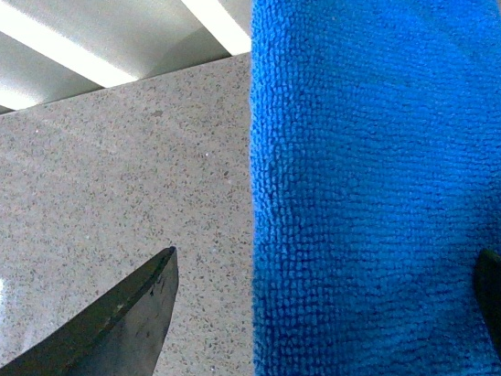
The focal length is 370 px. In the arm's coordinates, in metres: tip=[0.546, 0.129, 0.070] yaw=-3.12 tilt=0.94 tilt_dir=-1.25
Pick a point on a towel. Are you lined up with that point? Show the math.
Towel: pixel (389, 172)
Where the gripper would land if lowered vertically: (320, 263)
Gap right in the image ≈ 0.022 m
Gap up in the image ≈ 0.024 m
Image right, in the arm's axes = (cos(yaw), sin(yaw)) = (cos(-3.12), sin(-3.12)) = (-1.000, -0.022)
Image up, in the arm's axes = (-sin(yaw), cos(yaw)) = (0.022, -1.000)
Move = gap right × image right + gap up × image up = 0.022 × (-1.000, -0.022) + 0.024 × (0.022, -1.000) = (-0.021, -0.024) m
New position = tip + move = (0.546, 0.129) + (-0.021, -0.024) = (0.525, 0.105) m
Distance to move = √((-0.021)² + (-0.024)²) = 0.032 m
Lined up (within 0.02 m)? 0.032 ≥ 0.02, so no
